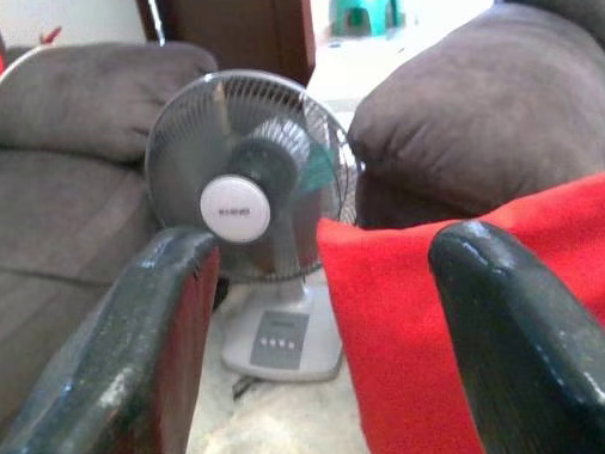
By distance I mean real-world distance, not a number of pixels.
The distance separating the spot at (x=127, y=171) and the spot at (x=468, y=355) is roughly 30.7 in.
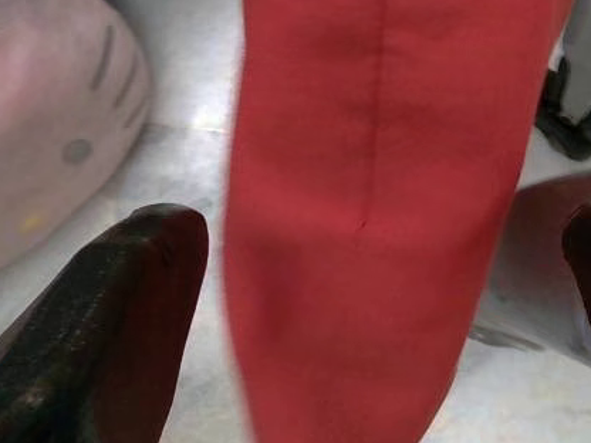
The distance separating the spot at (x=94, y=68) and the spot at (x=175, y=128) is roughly 5.8 in.
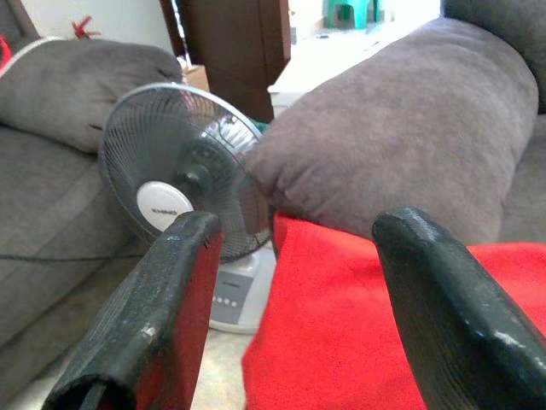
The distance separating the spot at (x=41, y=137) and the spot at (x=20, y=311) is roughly 13.9 in.
